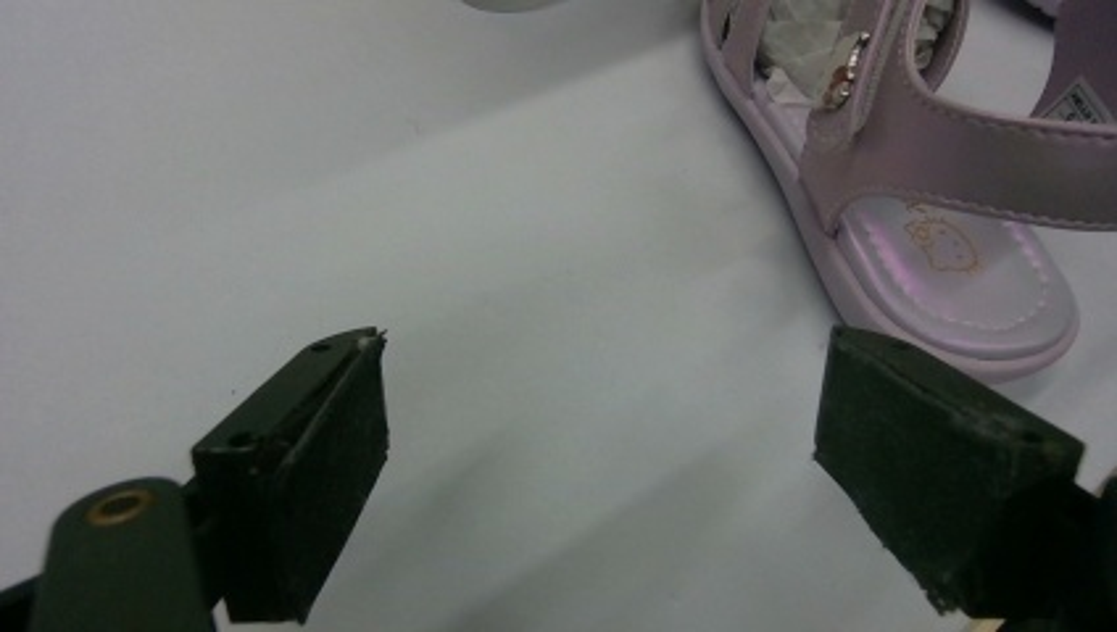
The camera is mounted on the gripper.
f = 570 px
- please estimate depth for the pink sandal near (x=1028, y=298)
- I'd say 14.2 centimetres.
